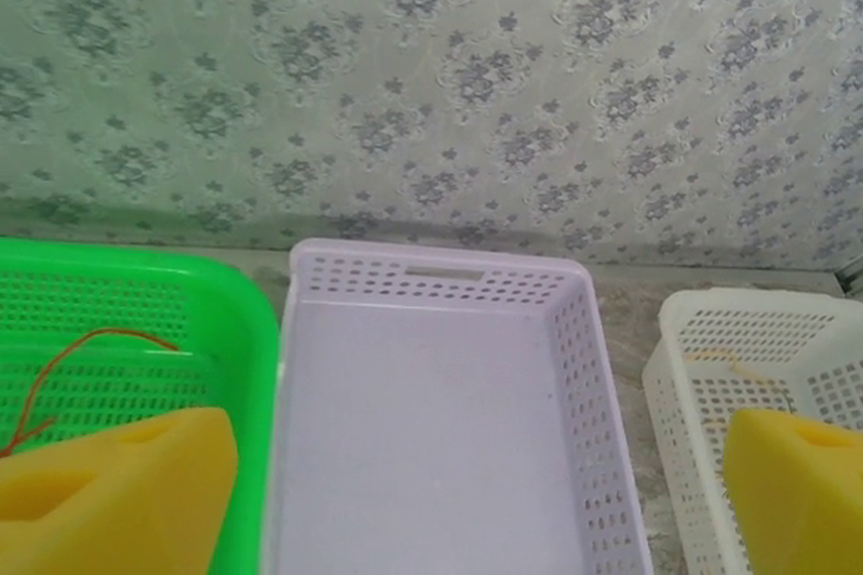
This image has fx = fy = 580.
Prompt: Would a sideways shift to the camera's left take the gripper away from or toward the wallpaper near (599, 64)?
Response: away from

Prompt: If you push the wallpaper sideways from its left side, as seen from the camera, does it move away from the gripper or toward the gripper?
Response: away from the gripper

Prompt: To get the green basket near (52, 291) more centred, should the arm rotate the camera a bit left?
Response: yes

